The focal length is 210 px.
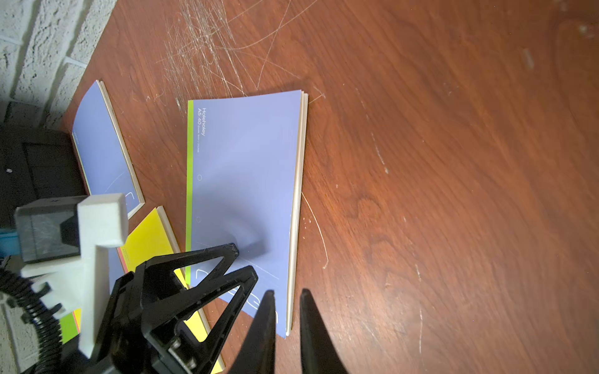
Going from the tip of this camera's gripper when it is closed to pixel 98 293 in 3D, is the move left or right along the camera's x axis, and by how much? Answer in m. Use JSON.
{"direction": "left", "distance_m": 0.124}

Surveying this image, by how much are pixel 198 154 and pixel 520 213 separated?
0.279 meters

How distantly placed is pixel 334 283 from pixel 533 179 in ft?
0.474

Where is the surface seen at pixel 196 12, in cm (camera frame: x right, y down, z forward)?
(-10.6, -17.9, 23.3)

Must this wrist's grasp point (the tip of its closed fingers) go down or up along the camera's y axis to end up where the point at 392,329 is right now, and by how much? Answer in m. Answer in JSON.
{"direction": "down", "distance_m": 0.054}

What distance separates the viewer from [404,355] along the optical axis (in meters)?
0.160

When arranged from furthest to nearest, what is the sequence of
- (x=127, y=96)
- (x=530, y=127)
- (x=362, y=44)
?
(x=127, y=96) > (x=362, y=44) > (x=530, y=127)

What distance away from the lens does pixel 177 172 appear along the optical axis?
27.0 centimetres

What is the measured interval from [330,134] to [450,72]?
85 mm

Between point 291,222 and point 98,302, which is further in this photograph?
point 291,222

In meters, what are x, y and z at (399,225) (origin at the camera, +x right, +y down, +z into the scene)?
(0.079, 0.028, 0.155)

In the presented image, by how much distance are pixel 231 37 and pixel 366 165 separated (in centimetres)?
18.0

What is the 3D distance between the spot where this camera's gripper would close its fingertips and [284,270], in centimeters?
11.3

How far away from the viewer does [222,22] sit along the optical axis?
217 millimetres

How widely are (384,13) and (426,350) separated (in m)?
0.228

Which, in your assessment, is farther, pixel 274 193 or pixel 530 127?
pixel 274 193

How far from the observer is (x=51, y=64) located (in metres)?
0.373

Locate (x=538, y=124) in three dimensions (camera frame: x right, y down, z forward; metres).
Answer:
(0.139, -0.032, 0.118)

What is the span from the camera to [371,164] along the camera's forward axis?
16.0 cm

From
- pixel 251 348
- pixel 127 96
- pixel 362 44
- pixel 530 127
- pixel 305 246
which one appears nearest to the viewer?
pixel 251 348

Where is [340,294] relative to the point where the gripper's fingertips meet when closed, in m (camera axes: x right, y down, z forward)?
(0.041, 0.037, 0.085)

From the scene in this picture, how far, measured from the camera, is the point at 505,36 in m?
0.121

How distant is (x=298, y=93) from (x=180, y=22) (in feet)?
0.607

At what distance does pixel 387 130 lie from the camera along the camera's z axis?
153 mm

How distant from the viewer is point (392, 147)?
15.3cm

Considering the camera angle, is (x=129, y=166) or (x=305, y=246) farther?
(x=129, y=166)

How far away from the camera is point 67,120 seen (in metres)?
0.427
